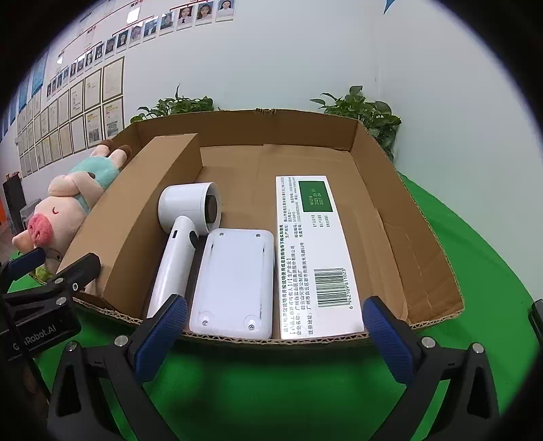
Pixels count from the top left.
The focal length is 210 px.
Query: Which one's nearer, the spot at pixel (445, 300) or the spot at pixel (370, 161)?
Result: the spot at pixel (445, 300)
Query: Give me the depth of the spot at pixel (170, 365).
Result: 122 mm
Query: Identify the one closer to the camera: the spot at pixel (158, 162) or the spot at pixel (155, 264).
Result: the spot at pixel (155, 264)
